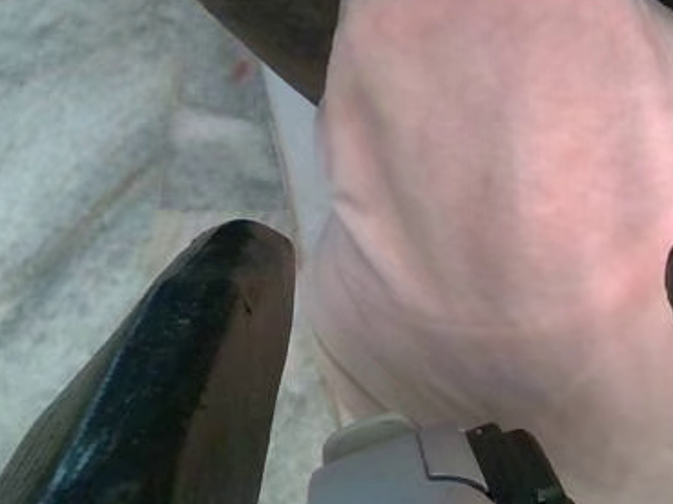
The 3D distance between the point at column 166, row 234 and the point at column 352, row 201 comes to 0.339 m.
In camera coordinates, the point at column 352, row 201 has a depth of 0.213 m.
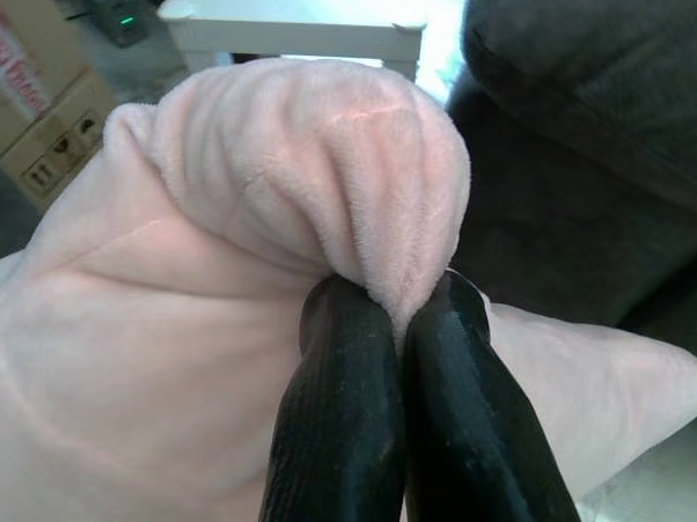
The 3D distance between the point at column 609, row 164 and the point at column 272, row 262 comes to 0.252 m.
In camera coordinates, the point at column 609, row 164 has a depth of 0.276 m.
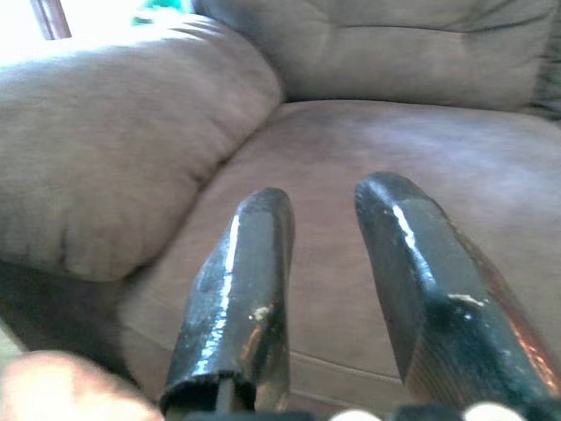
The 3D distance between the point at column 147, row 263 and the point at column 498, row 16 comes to 0.655 m.
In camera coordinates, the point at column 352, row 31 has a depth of 0.635 m.
